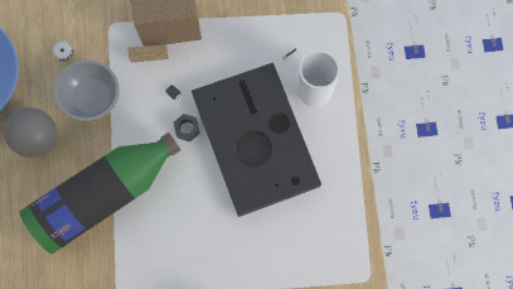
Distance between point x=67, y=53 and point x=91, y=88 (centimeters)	6
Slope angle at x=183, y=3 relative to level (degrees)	0
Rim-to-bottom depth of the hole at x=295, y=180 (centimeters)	1
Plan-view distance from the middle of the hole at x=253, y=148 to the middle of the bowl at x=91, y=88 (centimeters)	24
